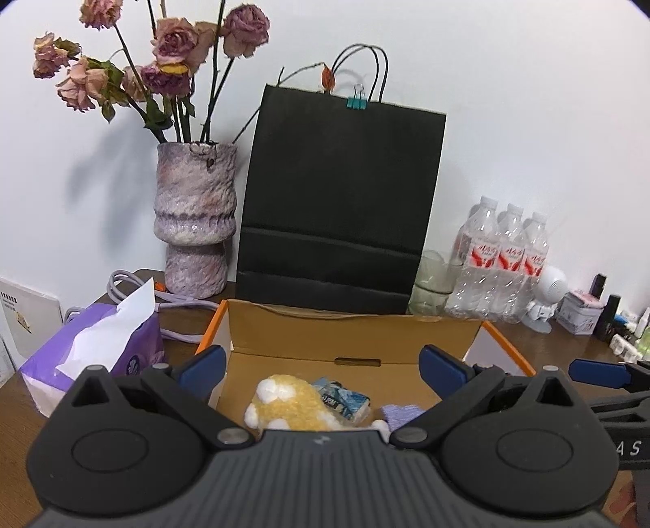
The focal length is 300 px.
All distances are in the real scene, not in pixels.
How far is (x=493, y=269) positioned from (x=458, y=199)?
5.53 inches

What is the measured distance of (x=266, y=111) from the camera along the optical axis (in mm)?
353

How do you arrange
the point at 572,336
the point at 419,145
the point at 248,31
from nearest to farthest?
the point at 248,31 → the point at 419,145 → the point at 572,336

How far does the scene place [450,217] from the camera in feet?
1.665

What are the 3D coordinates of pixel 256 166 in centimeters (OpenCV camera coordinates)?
(-8.6, -13.9, 37.6)

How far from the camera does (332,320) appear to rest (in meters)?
0.338

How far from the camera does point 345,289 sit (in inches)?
17.00

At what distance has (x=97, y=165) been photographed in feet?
1.565

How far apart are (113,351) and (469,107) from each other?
597 mm

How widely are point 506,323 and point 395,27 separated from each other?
0.591 m

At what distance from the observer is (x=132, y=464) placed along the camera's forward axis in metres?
0.042

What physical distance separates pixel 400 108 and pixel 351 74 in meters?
0.141

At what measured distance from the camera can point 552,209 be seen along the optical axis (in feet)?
1.598

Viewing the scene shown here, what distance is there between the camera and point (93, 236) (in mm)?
531

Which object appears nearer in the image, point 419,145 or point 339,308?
point 419,145

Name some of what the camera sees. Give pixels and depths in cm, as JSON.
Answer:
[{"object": "fuzzy yellow-and-white plush toy", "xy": [291, 408], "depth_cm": 18.8}, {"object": "blue printed packet", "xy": [343, 400], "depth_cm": 27.4}, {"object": "cardboard box", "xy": [358, 339], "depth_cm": 35.0}]

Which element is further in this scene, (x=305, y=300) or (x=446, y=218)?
(x=446, y=218)

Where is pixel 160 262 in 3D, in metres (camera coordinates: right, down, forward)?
(-0.327, -0.019, 0.549)
